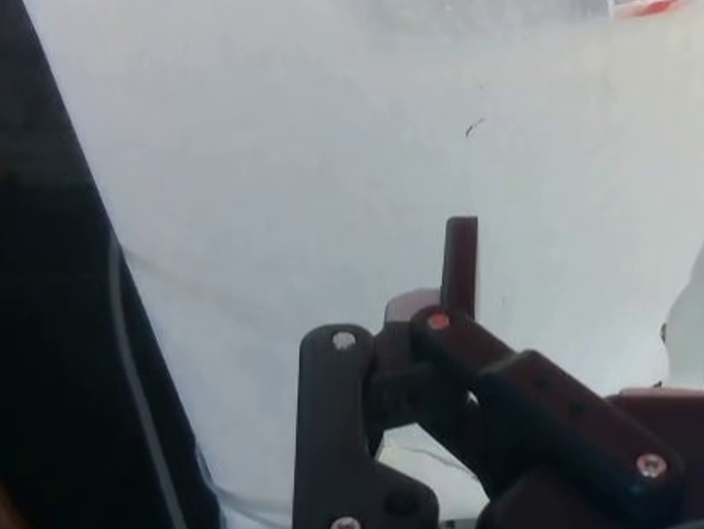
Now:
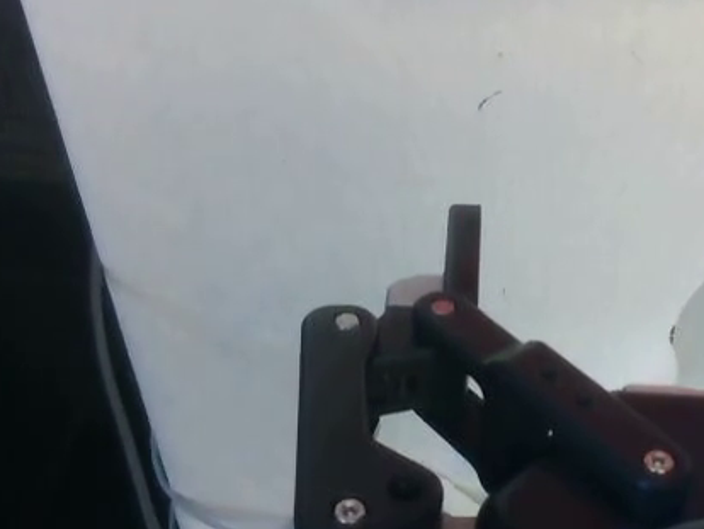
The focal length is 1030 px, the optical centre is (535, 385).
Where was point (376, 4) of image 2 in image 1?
[364, 48]
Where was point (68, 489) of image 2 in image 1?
[129, 480]
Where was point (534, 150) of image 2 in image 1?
[519, 171]
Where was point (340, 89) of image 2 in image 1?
[338, 125]
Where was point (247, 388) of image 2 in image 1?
[275, 393]
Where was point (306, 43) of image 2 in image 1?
[304, 86]
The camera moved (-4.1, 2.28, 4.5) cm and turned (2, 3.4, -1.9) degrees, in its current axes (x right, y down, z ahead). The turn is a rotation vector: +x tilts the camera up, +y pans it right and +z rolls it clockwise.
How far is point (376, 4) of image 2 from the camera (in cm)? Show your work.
Same point in image 1: (364, 48)
Lens distortion: small
Corrected for the turn = (364, 48) rotated by (-2, -3.4, 1.9) degrees = (313, 77)
Disparity in y = 77 − 4 = 73 px
Pixels from centre = 77 − 385 = -308 px
Depth = (focal length × move down − pixels from centre × move ahead) ÷ disparity = (1030 × 2.28 − (-308) × 4.5) ÷ 73 = (2348.4 − (-1386)) ÷ 73 = 3734.4 ÷ 73 = 51.2 cm
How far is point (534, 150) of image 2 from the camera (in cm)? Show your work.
Same point in image 1: (519, 171)
Lens distortion: small
Corrected for the turn = (519, 171) rotated by (-2, -3.4, 1.9) degrees = (465, 206)
Disparity in x = 465 − 534 = -69 px
Pixels from centre = 465 − 535 = -70 px
Depth = (focal length × move right − pixels from centre × move ahead) ÷ disparity = (1030 × (-4.1) − (-70) × 4.5) ÷ (-69) = (-4223 − (-315)) ÷ (-69) = -3908 ÷ (-69) = 56.6 cm
